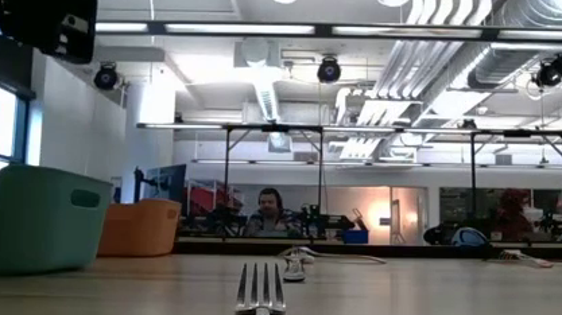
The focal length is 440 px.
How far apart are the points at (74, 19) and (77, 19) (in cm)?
0.2
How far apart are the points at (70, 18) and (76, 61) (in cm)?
3.1
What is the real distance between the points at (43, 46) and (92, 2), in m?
0.07
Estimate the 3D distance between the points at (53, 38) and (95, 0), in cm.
5.7
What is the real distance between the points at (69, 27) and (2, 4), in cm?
4.8
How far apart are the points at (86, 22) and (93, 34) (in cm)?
1.0
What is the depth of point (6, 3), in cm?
27.8
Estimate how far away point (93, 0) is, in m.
0.33
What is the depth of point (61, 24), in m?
0.32
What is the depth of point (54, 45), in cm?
29.6
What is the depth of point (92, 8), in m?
0.33
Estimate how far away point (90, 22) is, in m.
0.33
